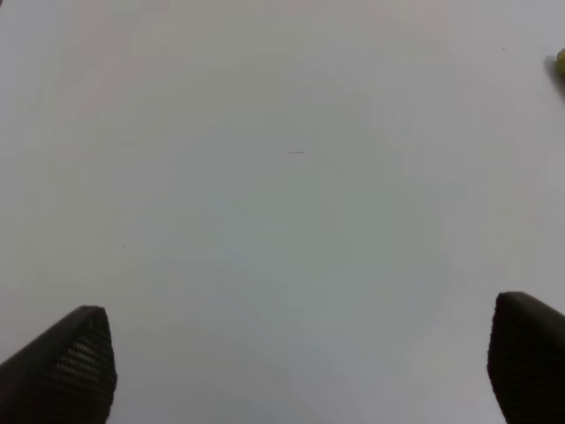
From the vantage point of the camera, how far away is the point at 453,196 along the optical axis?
0.438 m

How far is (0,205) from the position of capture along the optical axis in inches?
16.00

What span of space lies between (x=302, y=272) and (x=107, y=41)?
0.967ft

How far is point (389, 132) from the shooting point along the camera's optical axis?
1.546ft

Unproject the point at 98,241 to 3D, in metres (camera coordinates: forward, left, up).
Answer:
(0.396, 0.136, -0.021)

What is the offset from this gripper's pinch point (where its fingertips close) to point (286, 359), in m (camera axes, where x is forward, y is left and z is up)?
(0.238, 0.003, -0.069)

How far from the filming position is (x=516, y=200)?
439mm

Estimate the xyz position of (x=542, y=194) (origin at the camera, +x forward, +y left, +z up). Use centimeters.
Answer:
(44.4, -21.0, 1.5)

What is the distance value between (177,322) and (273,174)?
143 mm

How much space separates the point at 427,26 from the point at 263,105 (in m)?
0.202

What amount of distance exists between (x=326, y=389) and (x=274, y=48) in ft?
1.062

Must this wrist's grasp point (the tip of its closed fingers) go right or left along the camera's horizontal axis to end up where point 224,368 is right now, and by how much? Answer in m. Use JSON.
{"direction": "left", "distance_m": 0.043}

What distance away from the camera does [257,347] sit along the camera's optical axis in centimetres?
36.1

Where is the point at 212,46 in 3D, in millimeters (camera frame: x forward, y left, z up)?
(515, 69, 159)

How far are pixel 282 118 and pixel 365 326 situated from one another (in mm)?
197

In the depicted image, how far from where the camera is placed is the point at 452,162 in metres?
0.456

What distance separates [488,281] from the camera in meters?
0.398

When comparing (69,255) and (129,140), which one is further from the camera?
(129,140)

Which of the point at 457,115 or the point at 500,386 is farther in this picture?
the point at 457,115

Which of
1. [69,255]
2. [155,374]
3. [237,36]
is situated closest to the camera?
[155,374]

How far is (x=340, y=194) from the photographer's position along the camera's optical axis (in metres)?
0.432

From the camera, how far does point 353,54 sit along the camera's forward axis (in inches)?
20.57

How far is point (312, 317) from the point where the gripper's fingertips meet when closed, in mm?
259

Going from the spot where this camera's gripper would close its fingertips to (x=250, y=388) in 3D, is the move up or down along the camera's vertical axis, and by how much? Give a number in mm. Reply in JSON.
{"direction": "down", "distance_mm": 84}

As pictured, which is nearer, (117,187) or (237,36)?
(117,187)

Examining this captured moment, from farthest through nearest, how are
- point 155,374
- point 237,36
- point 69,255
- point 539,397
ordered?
point 237,36 → point 69,255 → point 155,374 → point 539,397

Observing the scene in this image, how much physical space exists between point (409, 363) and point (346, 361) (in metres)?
0.042
